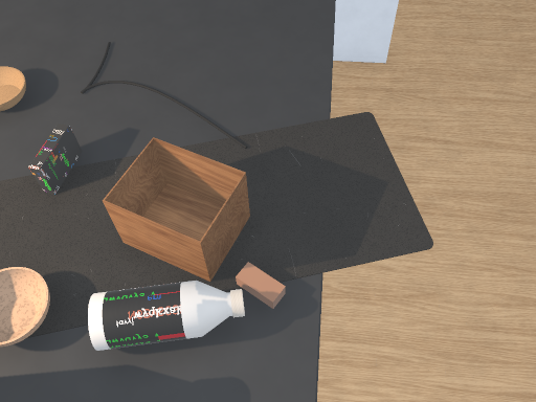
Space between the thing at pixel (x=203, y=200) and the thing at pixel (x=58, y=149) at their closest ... 0.128 metres
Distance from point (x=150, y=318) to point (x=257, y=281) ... 0.131 metres
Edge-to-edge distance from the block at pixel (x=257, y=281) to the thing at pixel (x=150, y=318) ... 0.015 metres
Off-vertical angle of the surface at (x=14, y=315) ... 90 deg
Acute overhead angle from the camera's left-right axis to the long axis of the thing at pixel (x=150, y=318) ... 7 deg
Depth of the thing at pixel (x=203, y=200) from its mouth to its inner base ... 0.092 metres
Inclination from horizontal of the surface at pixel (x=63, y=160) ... 90 deg
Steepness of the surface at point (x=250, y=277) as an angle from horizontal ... 1 deg
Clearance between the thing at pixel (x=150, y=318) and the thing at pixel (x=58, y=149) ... 0.190 metres
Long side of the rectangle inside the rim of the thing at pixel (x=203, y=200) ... 0.125 metres
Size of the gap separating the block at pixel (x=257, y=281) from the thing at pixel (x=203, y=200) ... 0.030 metres
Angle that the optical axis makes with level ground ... 56 deg
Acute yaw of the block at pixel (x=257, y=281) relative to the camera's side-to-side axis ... 37 deg
